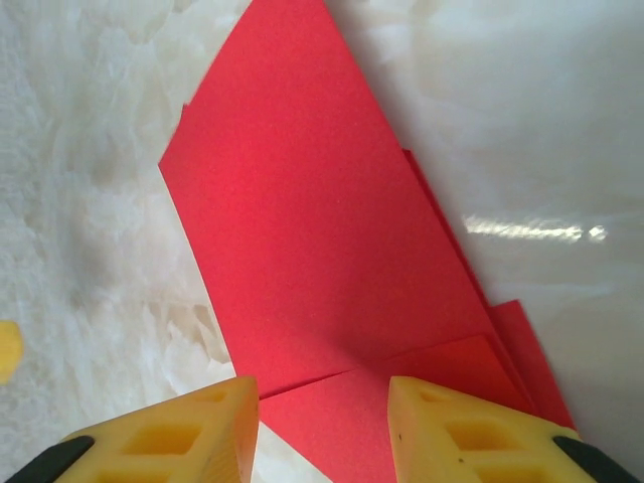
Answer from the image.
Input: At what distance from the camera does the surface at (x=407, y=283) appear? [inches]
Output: Roughly 3.6 in from the viewpoint.
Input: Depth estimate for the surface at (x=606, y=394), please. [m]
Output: I'd say 0.070 m.
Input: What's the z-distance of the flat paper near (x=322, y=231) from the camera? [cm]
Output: Roughly 10.4 cm from the viewpoint.
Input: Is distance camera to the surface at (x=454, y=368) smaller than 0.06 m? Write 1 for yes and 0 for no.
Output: 0
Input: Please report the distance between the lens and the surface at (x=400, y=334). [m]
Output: Depth: 0.092 m.
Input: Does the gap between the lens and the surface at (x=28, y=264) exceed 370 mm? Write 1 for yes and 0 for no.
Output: 0
